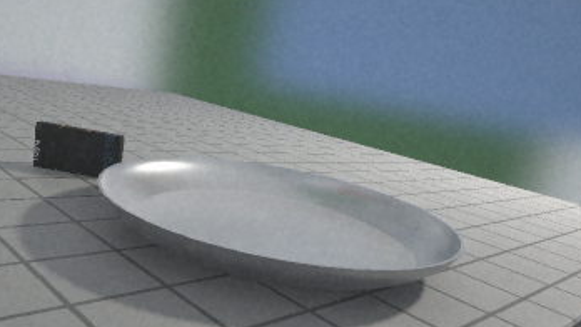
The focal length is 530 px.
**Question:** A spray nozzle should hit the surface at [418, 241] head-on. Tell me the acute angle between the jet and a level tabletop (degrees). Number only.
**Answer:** 56

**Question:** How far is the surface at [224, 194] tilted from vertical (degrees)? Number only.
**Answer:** 88

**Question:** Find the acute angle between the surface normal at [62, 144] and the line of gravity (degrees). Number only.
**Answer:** 90

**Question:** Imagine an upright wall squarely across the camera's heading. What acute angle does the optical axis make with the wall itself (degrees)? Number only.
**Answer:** 80

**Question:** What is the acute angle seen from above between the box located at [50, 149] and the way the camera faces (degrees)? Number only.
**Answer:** 87

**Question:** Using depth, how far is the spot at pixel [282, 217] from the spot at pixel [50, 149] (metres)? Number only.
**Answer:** 0.22

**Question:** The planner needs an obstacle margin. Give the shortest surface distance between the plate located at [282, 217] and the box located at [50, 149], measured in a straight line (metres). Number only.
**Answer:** 0.03

